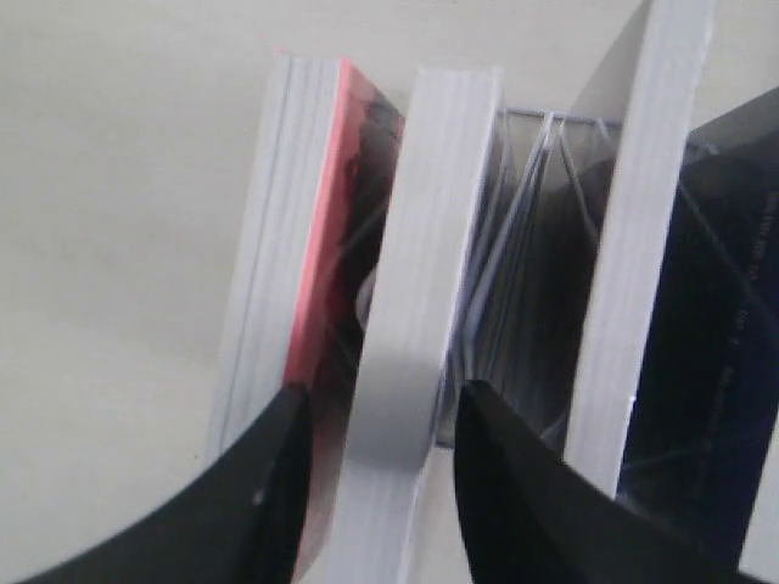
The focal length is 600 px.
How far must I push the gripper forward so the fingertips line up with the fat white-spined book located at [413, 245]? Answer in a sentence.
The fat white-spined book located at [413, 245] is 0.6 inches ahead.

In the left-right direction, how far is the fat white-spined book located at [413, 245] from the fingers? Answer in a sentence.
My estimate is 0.2 inches right.

